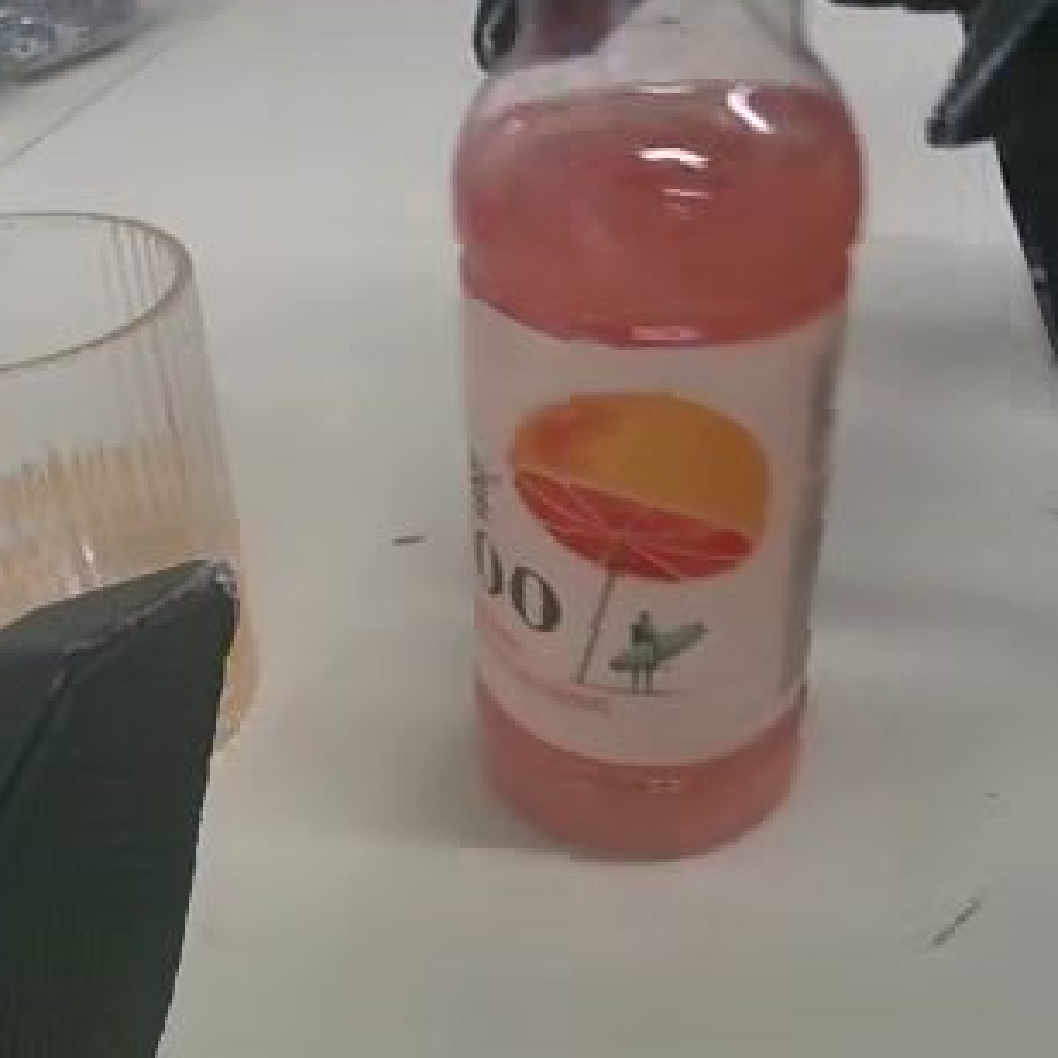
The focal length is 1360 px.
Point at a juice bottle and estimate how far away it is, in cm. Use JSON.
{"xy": [657, 163], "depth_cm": 18.6}
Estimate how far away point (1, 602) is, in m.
0.233
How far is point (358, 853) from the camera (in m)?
0.246
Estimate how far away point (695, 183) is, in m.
0.186
